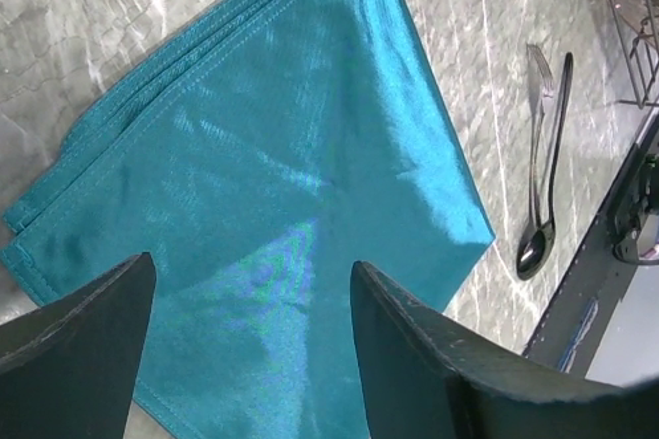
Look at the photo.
How far are the tips of the gripper jaws from the cloth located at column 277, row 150? [centimetres]
=> 11.9 cm
What's the spacing between the jaw tips and the spoon located at column 540, row 234? [centimetres]
=> 36.4 cm
